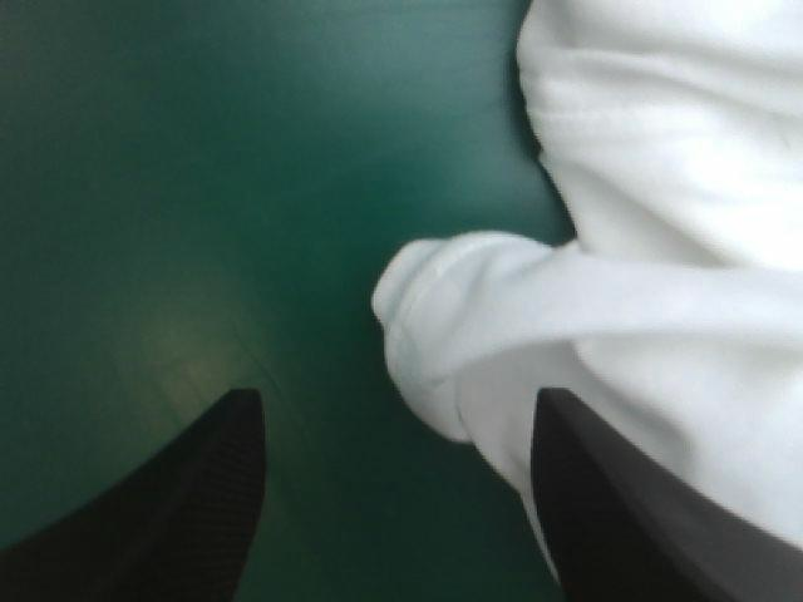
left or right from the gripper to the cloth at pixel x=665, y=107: Right
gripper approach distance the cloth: 31 millimeters
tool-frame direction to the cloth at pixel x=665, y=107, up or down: Up
